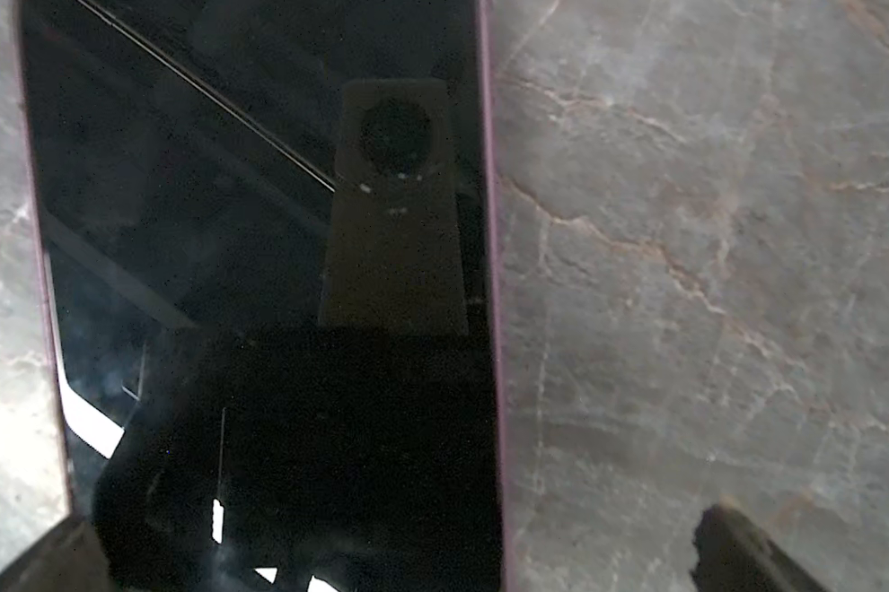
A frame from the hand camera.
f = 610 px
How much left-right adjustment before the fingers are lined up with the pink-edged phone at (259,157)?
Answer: left 2.0 centimeters
